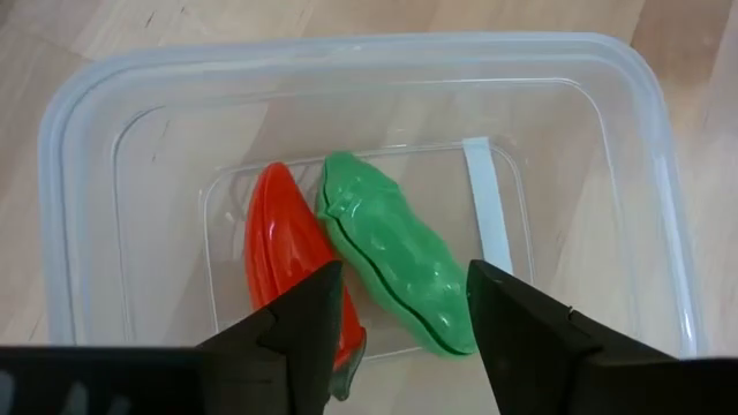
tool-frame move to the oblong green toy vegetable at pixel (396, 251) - Left: 0.3 centimeters, up: 0.1 centimeters, forward: 1.4 centimeters
